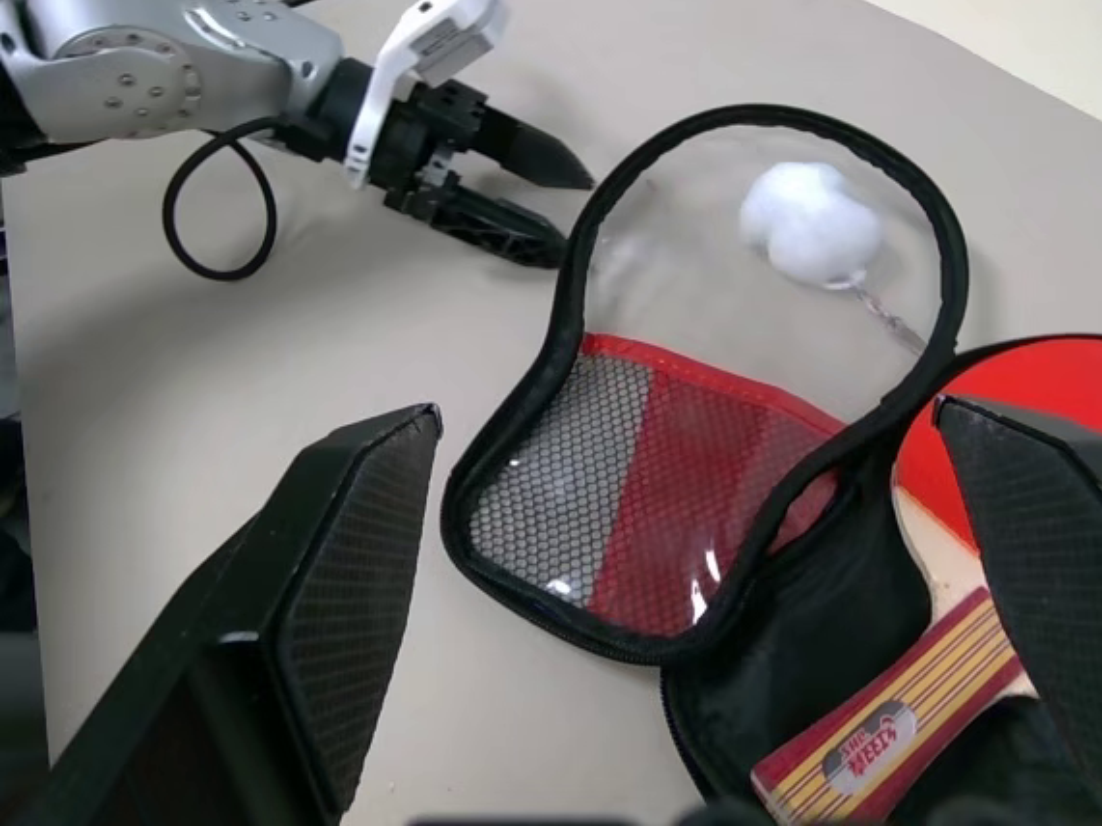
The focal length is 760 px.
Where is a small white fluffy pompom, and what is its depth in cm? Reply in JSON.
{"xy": [821, 236], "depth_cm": 36.6}
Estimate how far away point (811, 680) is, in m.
0.239
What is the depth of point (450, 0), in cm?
34.2
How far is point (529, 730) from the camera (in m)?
0.238
